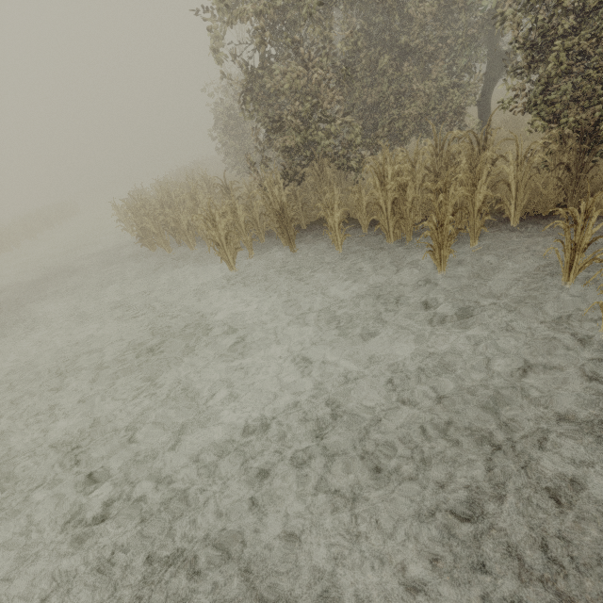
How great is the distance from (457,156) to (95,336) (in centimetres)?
935

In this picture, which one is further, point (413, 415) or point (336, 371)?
point (336, 371)

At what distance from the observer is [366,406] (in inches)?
141

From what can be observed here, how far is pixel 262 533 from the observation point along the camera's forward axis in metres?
2.77

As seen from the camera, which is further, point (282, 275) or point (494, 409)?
point (282, 275)

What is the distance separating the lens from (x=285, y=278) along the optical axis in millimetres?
6930

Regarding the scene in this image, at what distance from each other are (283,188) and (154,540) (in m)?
7.81

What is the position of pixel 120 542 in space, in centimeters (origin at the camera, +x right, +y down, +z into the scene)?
(-184, 244, 305)

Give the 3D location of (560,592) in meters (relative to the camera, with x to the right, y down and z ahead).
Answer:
(1.72, 1.93, 2.00)

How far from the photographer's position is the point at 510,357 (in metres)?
3.60

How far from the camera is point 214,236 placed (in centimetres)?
742

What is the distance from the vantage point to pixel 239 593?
2.46m

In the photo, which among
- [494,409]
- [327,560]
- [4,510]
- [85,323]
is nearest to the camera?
[327,560]

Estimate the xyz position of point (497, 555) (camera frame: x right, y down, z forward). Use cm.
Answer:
(145, 188, 223)

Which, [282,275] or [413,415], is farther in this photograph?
[282,275]

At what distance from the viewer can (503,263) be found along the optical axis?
16.9 feet

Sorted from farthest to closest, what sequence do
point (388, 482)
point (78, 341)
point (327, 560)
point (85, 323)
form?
point (85, 323) → point (78, 341) → point (388, 482) → point (327, 560)

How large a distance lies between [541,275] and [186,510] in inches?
225

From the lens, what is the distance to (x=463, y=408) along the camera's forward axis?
324 cm

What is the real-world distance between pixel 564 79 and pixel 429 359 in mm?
6035

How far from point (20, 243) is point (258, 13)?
2954cm

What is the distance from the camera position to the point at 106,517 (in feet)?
10.8

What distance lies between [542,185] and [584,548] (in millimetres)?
6426
